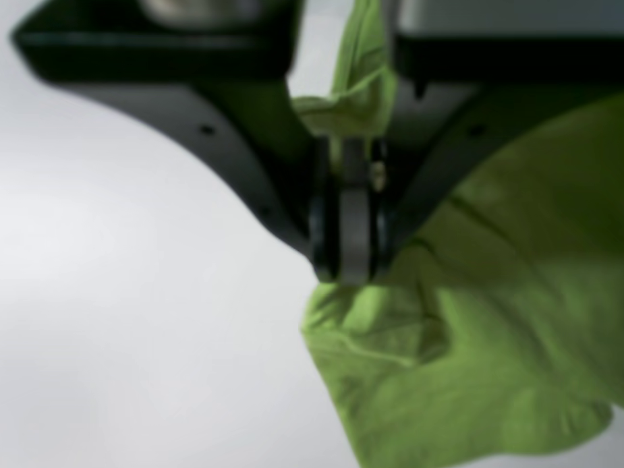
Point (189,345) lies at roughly 18.5 centimeters from the camera.
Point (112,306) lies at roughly 18.5 centimeters from the camera.
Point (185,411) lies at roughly 18.2 centimeters from the camera.
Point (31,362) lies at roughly 18.0 centimeters from the camera.
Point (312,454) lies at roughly 18.4 centimeters from the camera.
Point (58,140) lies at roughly 19.1 centimeters from the camera.
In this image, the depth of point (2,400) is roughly 17.7 centimeters.
